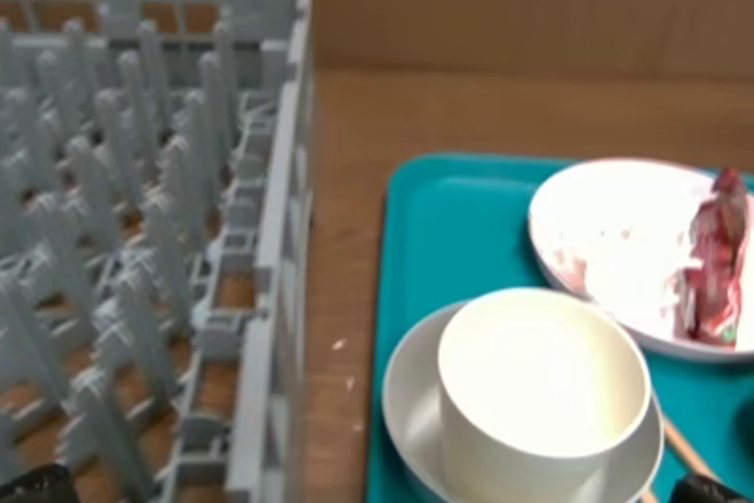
If this photo were rotated 180 degrees, would the cup end up right of centre?
Answer:
no
To keep a napkin apart from the cup, which side of the photo, right or left, should it be placed on?
Answer:
left
